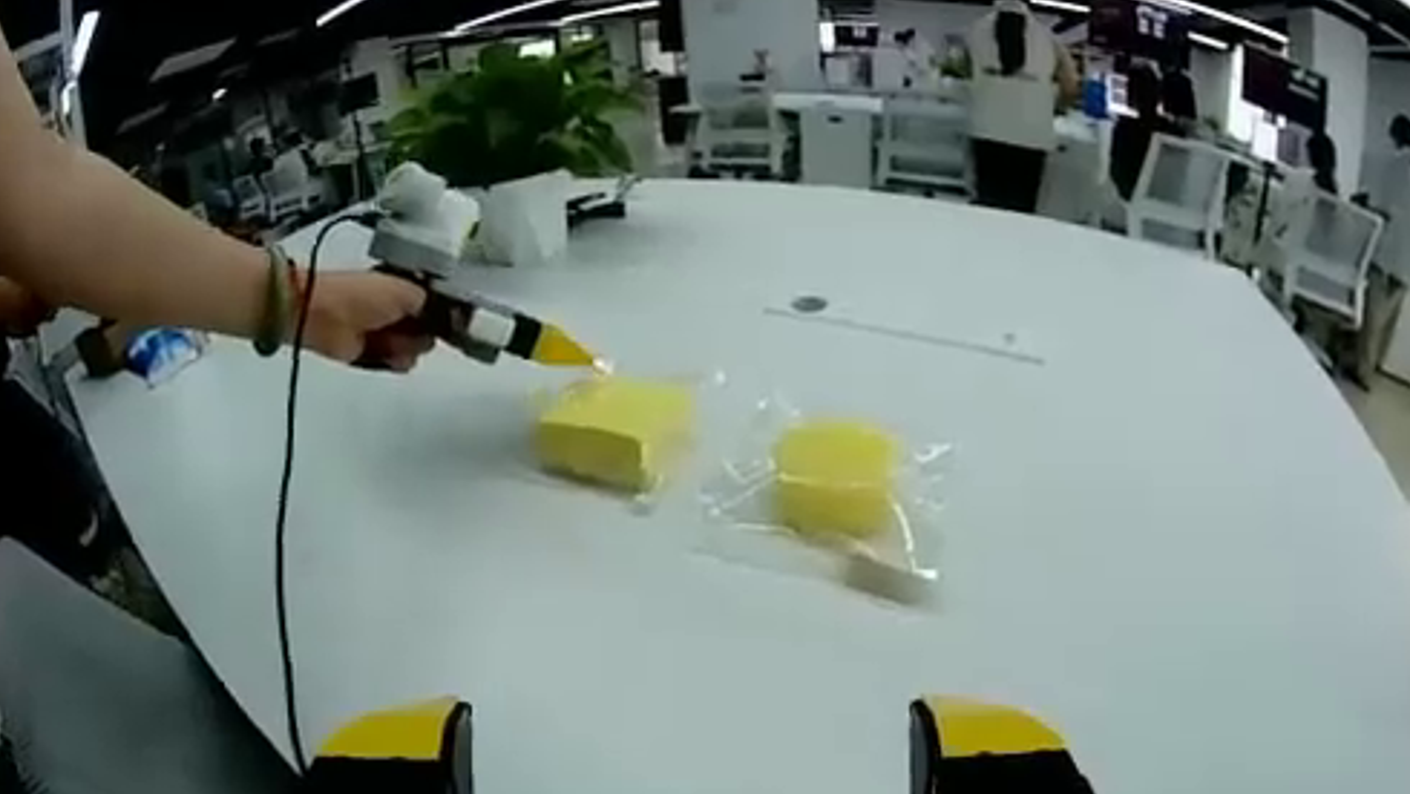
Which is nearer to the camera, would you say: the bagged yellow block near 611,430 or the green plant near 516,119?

The bagged yellow block

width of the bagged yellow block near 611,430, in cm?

About 10.5 centimetres

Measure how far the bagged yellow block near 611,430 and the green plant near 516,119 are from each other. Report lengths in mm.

About 551 millimetres

